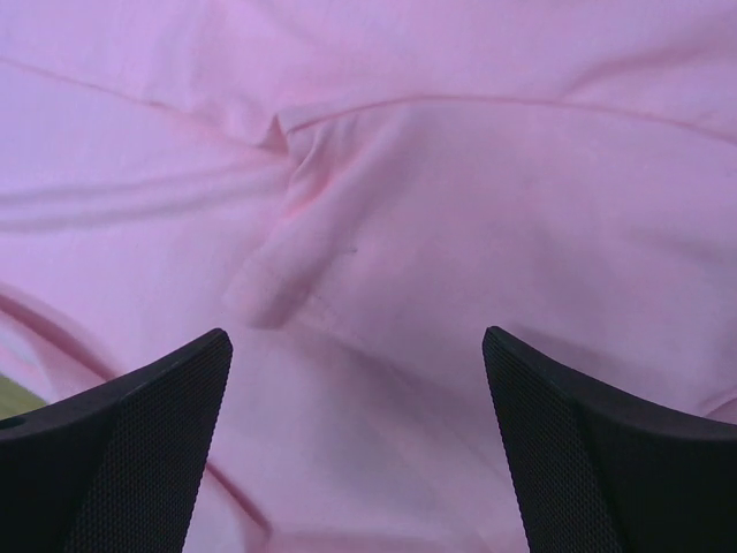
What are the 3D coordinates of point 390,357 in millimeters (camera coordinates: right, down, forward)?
(8, 30, 178)

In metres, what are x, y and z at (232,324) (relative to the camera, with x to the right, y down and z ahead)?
(-0.058, 0.019, 0.191)

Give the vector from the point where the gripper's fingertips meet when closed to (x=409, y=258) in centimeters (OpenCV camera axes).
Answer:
(2.0, -2.7, 2.4)

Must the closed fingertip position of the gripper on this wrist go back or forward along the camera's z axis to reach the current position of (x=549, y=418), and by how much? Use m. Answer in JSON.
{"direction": "back", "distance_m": 0.053}

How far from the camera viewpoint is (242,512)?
0.208 meters

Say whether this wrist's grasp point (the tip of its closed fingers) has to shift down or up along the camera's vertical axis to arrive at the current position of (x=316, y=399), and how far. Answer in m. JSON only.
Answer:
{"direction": "down", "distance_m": 0.030}

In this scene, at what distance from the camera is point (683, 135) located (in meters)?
0.147

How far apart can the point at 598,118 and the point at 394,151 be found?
70 millimetres

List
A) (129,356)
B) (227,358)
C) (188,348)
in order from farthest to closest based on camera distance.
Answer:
1. (129,356)
2. (227,358)
3. (188,348)

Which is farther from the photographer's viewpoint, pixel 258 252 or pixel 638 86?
pixel 258 252

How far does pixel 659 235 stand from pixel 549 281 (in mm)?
40

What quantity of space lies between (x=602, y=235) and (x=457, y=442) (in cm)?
9.5

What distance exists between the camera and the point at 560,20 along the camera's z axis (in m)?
0.156

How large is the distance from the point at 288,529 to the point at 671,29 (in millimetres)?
245

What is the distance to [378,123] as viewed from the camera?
16.9 centimetres

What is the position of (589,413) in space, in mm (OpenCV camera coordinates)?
(38, 23, 80)

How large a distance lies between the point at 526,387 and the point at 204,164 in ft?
0.486

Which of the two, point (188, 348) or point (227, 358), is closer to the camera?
point (188, 348)

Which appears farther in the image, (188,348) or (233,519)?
(233,519)

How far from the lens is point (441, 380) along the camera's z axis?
175mm

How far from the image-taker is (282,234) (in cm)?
18.1

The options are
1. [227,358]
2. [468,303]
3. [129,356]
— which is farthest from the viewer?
[129,356]

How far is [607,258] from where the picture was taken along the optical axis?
163 mm

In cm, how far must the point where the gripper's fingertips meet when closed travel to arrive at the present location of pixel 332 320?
3.4

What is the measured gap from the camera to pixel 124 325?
20.5cm

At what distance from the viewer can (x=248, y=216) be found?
7.24 inches
